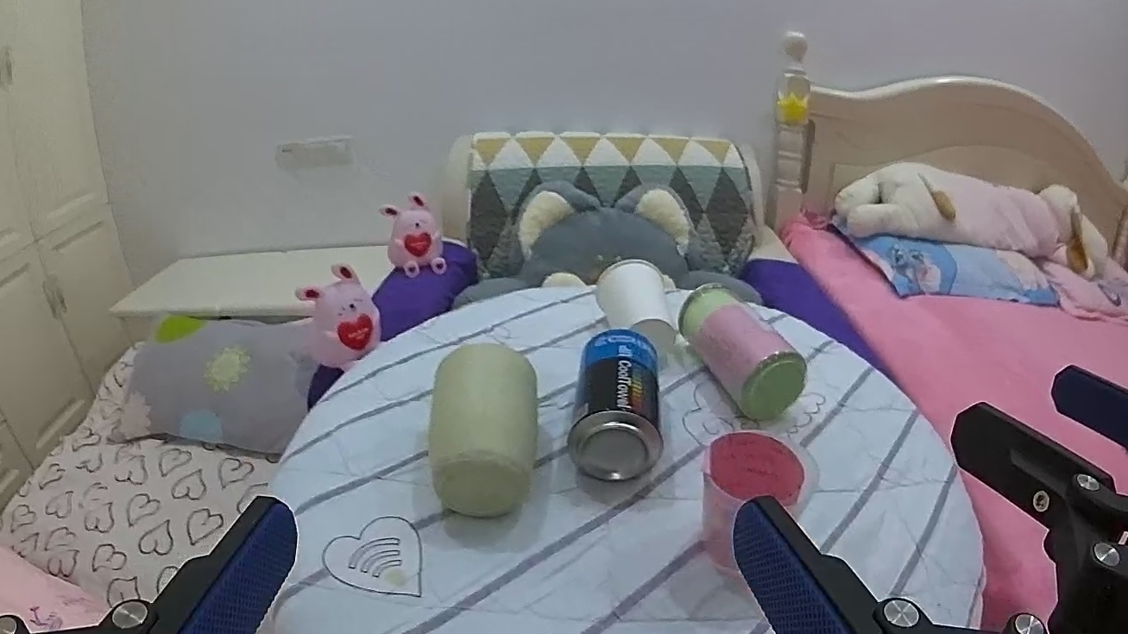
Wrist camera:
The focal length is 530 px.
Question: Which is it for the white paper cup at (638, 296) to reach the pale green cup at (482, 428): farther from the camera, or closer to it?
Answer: Closer

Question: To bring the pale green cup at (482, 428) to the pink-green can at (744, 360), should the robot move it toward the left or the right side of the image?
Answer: Right

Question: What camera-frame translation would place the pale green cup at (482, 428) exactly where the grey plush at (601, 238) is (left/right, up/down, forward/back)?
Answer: Right by 199 millimetres, up by 267 millimetres, forward by 712 millimetres

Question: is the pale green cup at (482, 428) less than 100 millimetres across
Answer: Yes

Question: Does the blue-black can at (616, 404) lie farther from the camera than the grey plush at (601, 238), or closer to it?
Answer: Closer

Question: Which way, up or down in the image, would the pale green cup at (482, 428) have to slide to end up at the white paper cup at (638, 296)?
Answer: Up

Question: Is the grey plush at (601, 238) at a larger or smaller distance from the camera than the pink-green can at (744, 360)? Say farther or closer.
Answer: Farther

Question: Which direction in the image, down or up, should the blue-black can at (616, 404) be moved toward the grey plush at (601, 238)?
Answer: Up

